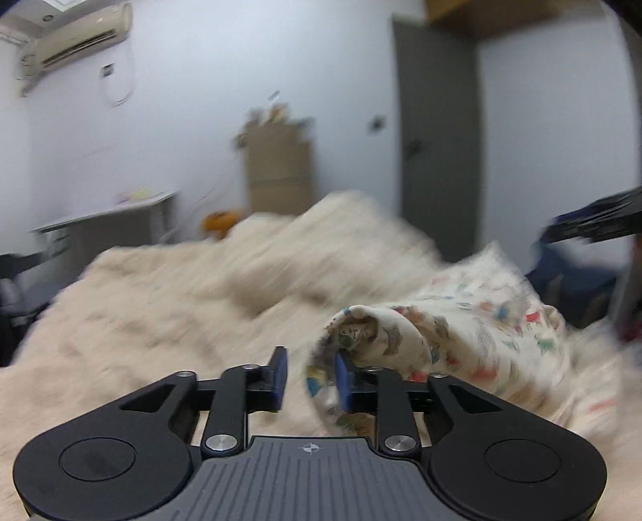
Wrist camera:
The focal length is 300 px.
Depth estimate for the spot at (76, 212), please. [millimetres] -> 1640 millimetres
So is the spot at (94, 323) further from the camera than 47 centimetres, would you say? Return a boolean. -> True
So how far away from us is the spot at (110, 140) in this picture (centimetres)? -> 153.2 centimetres
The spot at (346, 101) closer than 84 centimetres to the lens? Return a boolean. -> False
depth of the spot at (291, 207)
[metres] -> 1.615 metres
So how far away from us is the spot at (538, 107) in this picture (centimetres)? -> 123.5 centimetres
